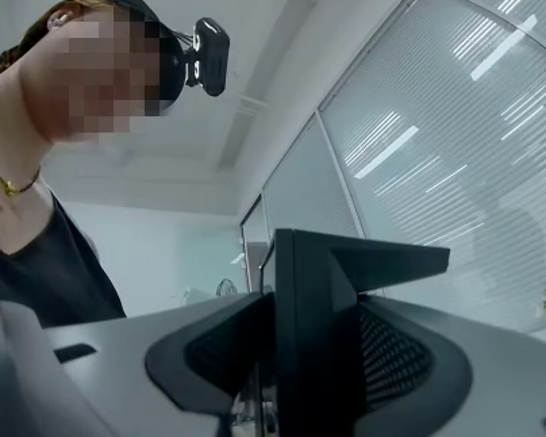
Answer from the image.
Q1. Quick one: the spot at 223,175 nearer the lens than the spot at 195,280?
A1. no

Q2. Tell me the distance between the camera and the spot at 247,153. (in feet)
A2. 8.8

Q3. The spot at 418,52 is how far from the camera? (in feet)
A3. 2.1

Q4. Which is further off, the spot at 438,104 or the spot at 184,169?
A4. spot at 184,169

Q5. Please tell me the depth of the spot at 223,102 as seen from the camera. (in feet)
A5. 7.1

